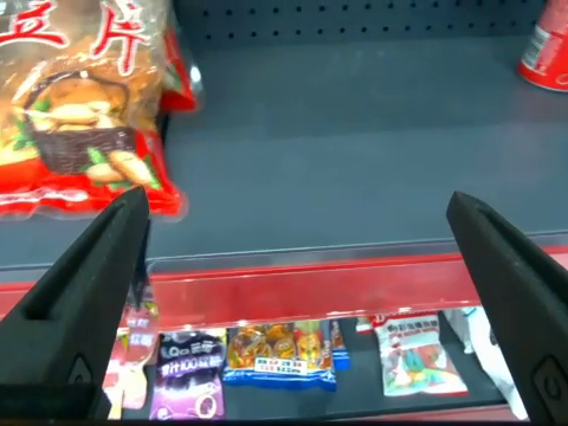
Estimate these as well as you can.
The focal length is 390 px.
What depth would a depth sensor at the camera report for the spot at (529, 321)? Round it.
Answer:
9 cm
What depth would a depth sensor at the camera report for the spot at (436, 113)? Round it.
Answer:
34 cm
What depth would a depth sensor at the camera report for the spot at (114, 34)? Round it.
Answer:
25 cm
What depth would a depth sensor at the camera report for the spot at (495, 23)? Round it.
Answer:
44 cm
What depth would a depth sensor at the camera report for the spot at (272, 182)? Round it.
Answer:
28 cm
What depth would a depth sensor at the camera report for the spot at (556, 355)? Round it.
Answer:
8 cm
